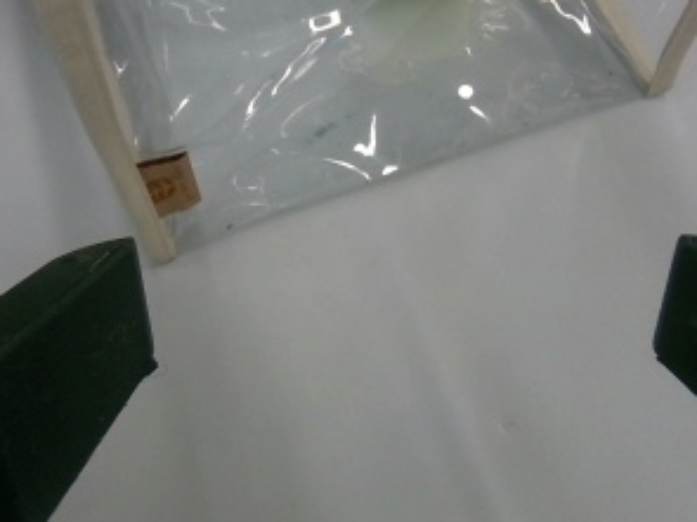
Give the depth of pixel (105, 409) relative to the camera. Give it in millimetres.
About 75 millimetres
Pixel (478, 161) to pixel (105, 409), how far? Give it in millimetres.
About 197 millimetres
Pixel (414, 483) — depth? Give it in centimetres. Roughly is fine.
About 19 centimetres
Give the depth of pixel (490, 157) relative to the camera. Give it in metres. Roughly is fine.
About 0.23 metres
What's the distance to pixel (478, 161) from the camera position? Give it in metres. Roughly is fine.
About 0.23 metres
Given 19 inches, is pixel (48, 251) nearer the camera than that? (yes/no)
Yes
